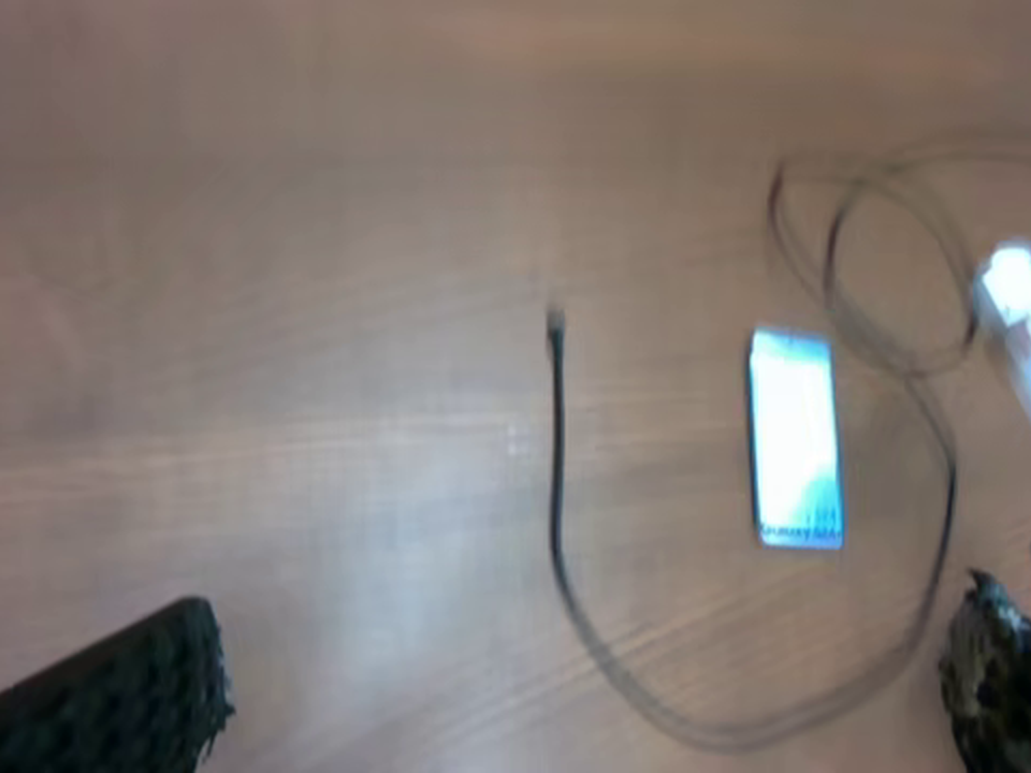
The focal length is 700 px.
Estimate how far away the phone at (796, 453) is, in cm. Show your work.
Actual span ≈ 17.6 cm
Opposite edges: (791, 334), (800, 546)
Span in pixels = sqrt((800 - 791)^2 + (546 - 334)^2) = 212 px
Distance from the camera = focal length * actual span / span in pixels = 700 * 17.6 / 212 = 58.1 cm
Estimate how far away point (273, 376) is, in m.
0.451
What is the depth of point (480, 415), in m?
0.485
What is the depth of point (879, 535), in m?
0.556
